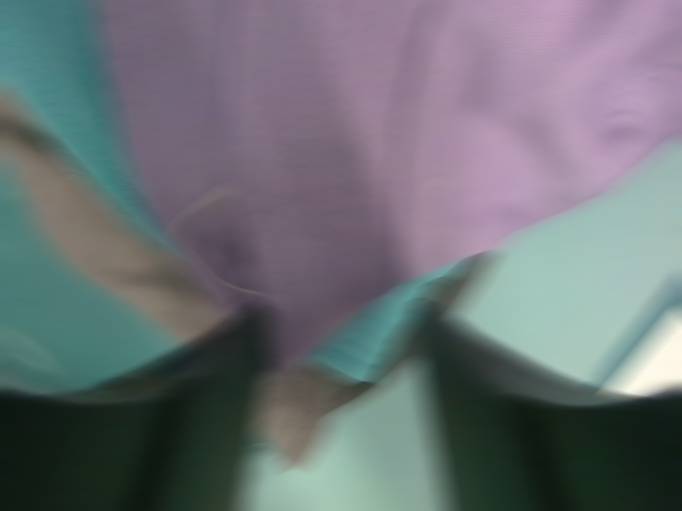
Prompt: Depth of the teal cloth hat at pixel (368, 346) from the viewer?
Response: 15.5 centimeters.

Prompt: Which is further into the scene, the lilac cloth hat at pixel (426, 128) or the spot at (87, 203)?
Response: The spot at (87, 203).

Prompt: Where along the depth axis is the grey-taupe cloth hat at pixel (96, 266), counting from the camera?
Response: 15.2 centimeters.

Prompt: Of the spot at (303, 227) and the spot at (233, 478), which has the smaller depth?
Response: The spot at (233, 478).

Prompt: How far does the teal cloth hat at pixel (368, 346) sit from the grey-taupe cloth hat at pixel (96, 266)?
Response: 10.4 centimeters.

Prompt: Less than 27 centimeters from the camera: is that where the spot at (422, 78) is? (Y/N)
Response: Y.

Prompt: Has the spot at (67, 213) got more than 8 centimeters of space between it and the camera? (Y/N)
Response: Y.

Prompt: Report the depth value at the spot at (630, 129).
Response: 13.0 centimeters.

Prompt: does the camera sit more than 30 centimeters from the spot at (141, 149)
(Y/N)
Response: N.

